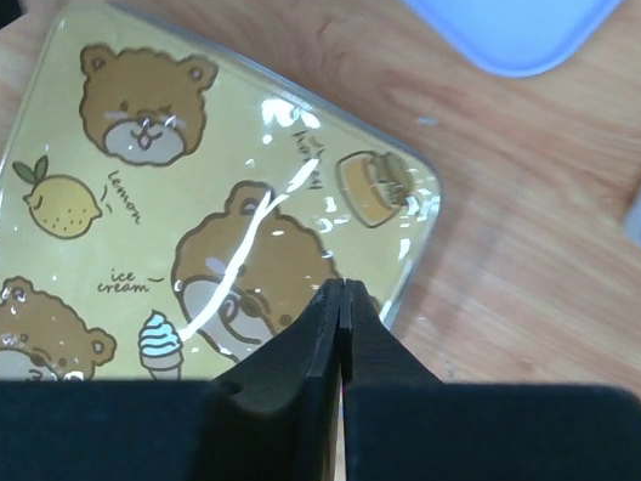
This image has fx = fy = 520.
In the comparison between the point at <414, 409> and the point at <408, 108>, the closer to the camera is the point at <414, 409>.
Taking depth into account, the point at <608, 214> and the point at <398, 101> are 12.4cm apart.
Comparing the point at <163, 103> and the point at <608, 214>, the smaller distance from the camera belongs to the point at <163, 103>.
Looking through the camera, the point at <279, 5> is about 26.6cm away.
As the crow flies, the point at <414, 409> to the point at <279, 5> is 26.9cm.
